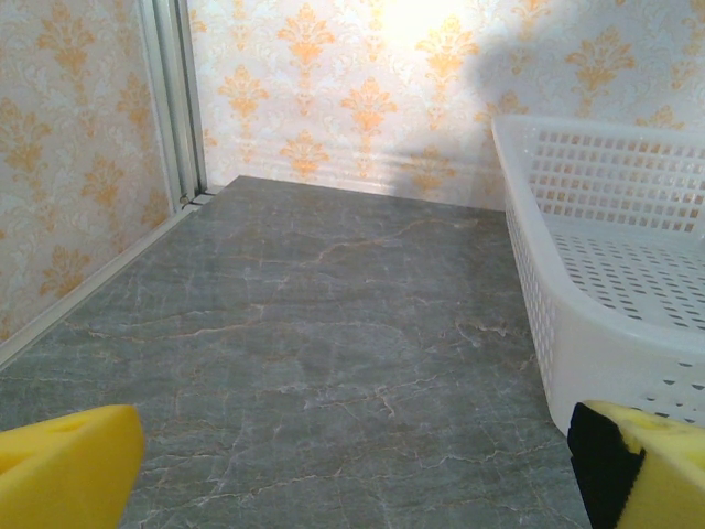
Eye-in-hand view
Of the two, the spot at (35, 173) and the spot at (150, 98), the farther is the spot at (150, 98).
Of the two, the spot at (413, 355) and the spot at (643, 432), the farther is the spot at (413, 355).
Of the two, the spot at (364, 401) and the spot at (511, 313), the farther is the spot at (511, 313).
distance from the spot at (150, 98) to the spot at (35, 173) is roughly 7 in
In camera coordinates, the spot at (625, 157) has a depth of 17 in.
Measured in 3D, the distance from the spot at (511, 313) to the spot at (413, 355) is 4 in.
